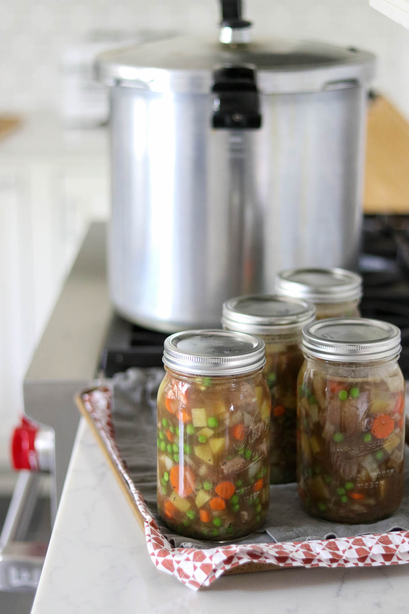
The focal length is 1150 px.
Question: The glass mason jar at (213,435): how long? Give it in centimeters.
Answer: My estimate is 18.3 centimeters.

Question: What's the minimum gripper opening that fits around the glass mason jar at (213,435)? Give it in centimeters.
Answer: Best guess: 9.7 centimeters.

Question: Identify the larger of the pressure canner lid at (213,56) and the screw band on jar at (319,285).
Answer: The pressure canner lid, I'd say.

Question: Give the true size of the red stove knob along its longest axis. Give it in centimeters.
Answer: Looks like 6.0 centimeters.

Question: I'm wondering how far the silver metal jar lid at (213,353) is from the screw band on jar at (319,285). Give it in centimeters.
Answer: approx 22.9 centimeters

